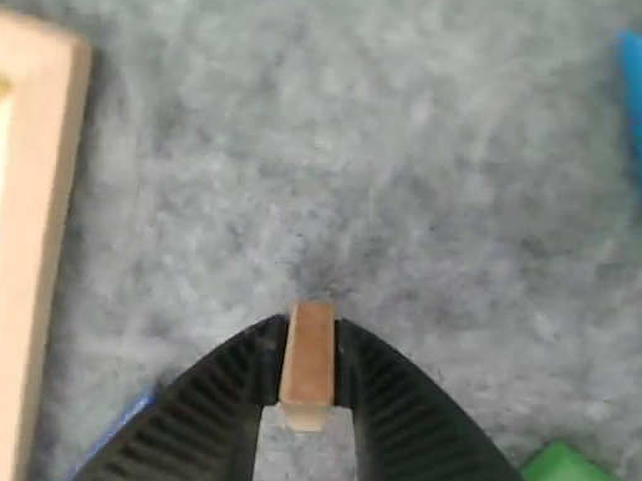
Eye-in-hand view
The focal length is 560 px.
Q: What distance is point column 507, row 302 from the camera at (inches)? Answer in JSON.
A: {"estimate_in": 4.8}
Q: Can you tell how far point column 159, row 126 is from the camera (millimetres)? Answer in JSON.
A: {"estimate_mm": 109}
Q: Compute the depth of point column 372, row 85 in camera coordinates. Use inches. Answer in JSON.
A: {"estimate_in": 4.2}
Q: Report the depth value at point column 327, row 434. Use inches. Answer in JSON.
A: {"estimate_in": 5.4}
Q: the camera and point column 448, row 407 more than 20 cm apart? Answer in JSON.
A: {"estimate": false}
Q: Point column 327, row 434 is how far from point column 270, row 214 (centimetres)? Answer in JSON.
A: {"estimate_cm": 5.8}
